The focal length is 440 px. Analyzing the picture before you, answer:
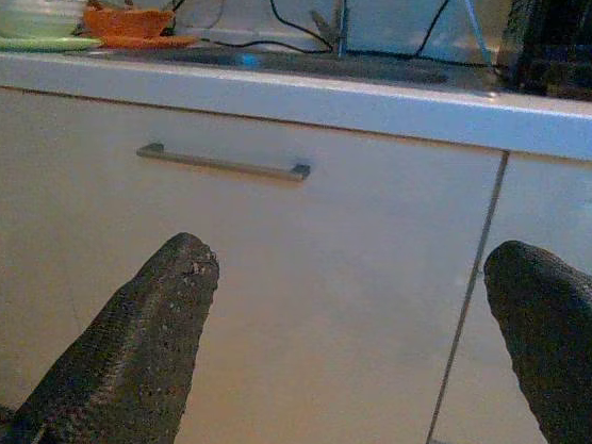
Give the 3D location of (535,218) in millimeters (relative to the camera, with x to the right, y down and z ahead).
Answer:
(227, -3, 394)

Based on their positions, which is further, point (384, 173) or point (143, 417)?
point (384, 173)

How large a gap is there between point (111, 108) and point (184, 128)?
0.320ft

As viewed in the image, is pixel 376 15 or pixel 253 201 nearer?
pixel 253 201

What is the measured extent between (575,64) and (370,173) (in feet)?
0.84

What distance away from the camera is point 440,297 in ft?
1.50

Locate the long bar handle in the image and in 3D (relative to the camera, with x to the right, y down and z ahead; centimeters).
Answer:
[224,167], at (-7.6, -5.8, 46.4)

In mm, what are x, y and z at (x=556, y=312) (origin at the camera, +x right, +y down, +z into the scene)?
(45, 16, 72)

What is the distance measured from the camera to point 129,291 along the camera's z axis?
0.253 ft

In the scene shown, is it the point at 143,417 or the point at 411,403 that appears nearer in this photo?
the point at 143,417

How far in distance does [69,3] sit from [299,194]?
0.47 metres

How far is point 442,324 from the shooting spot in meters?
0.47

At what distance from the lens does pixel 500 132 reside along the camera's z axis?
0.37m

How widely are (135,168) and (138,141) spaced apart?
0.120ft

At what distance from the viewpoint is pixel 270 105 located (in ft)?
1.40

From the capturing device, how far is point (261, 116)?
0.43m

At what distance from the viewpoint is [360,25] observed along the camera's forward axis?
865 mm

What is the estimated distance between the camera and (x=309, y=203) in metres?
0.47
